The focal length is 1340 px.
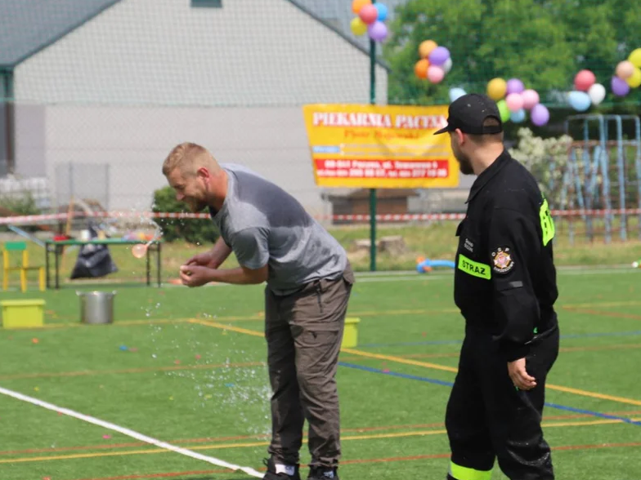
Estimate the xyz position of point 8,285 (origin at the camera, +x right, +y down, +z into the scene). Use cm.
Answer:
(-465, 68, 2018)

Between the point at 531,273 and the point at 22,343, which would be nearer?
the point at 531,273

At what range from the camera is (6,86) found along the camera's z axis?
3566cm

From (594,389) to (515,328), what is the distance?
5.40 m

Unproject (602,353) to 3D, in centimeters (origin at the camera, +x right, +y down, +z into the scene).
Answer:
(255, 102, 1209)

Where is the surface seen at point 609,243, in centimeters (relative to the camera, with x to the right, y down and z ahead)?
(624, 8, 2887)

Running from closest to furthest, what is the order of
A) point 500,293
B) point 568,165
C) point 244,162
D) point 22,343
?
point 500,293 → point 22,343 → point 568,165 → point 244,162

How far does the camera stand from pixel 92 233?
75.5 ft

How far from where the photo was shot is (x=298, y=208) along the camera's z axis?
649cm

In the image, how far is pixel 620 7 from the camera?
120 ft

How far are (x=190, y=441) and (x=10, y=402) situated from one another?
6.61 ft

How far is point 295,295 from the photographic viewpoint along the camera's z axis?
6.56 meters

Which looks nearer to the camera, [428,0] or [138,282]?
[138,282]

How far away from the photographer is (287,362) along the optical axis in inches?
264

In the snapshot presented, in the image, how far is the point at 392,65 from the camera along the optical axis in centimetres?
3926

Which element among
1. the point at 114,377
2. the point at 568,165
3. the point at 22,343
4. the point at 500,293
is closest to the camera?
the point at 500,293

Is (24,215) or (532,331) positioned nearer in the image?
(532,331)

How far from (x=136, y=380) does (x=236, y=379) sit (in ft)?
2.61

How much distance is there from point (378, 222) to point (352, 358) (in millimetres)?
18750

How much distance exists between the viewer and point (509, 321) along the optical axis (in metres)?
4.86

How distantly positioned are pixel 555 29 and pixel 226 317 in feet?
71.5

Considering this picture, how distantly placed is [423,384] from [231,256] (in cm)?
368

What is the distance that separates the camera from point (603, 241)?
99.2 ft
